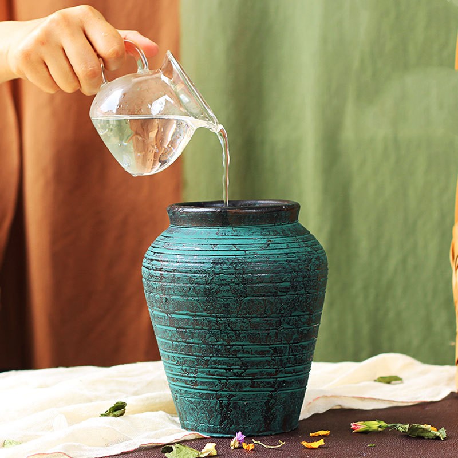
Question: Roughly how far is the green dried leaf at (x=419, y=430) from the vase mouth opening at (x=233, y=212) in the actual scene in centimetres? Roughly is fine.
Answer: roughly 25 centimeters

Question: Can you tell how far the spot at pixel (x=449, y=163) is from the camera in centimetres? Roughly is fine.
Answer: roughly 153 centimeters

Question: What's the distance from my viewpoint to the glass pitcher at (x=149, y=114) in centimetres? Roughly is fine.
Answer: roughly 114 centimeters

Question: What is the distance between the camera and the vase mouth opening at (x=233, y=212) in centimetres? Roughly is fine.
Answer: roughly 112 centimeters

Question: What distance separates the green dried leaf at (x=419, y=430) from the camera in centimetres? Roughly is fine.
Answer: roughly 112 centimeters

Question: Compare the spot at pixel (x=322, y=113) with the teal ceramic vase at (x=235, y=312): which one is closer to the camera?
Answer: the teal ceramic vase at (x=235, y=312)

